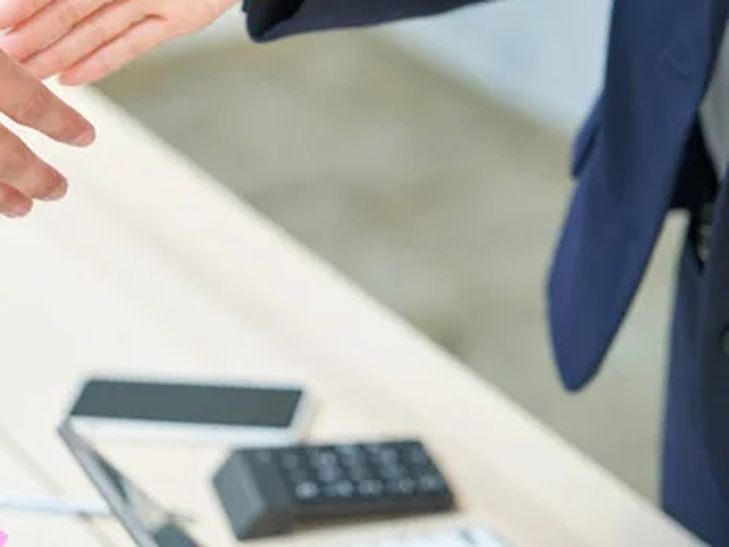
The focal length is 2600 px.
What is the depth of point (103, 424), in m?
1.51
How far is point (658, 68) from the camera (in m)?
1.52
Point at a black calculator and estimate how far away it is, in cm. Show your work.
Pixel: (327, 485)
Edges: (216, 491), (443, 476)
Size in pixels = sqrt((443 - 216)**2 + (491 - 476)**2) = 227 px
Actual size ~ 12.5 cm
Depth = focal length * actual size / size in pixels = 2600 * 12.5 / 227 = 143.2 cm
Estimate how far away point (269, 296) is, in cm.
163.3
